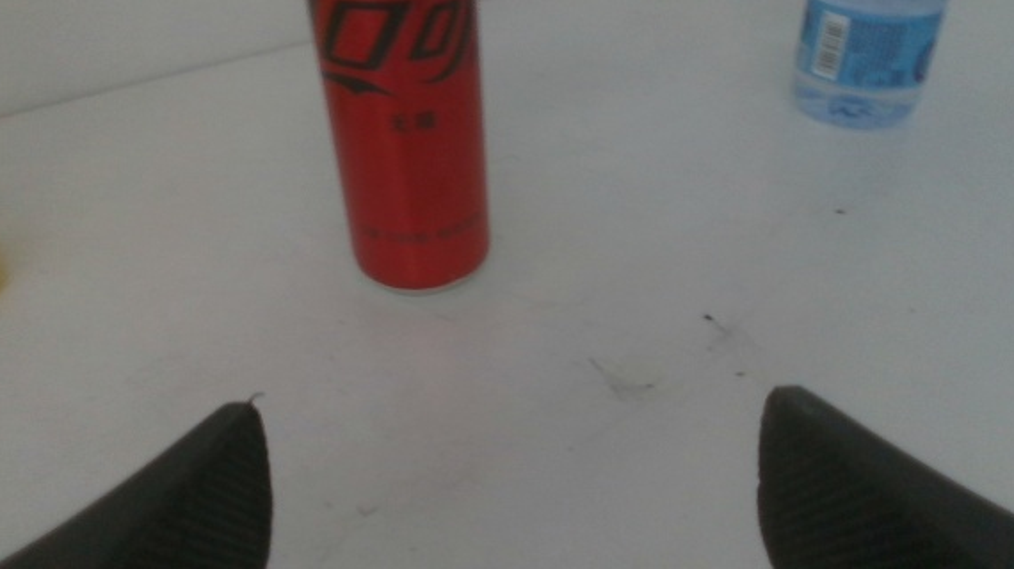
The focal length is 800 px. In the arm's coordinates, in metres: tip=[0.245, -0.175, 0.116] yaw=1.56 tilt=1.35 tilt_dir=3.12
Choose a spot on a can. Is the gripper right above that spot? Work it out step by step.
Can: pixel (399, 125)
Going straight down, the gripper lands: below the picture
Offset right in the picture ≈ -0.031 m
Offset up in the picture ≈ 0.169 m
Picture right, in the arm's axes = (cos(yaw), sin(yaw)) = (cos(1.56), sin(1.56)) = (0.011, 1.000)
Picture up, in the arm's axes = (-sin(yaw), cos(yaw)) = (-1.000, 0.011)
Move = offset right * picture right + offset up * picture up = -0.031 * (0.011, 1.000) + 0.169 * (-1.000, 0.011) = (-0.169, -0.029) m
New position = tip + move = (0.245, -0.175) + (-0.169, -0.029) = (0.076, -0.204) m
Distance to move = sqrt((-0.169)^2 + (-0.029)^2) = 0.171 m
Lined up (within 0.02 m)? 0.171 >= 0.02, so no
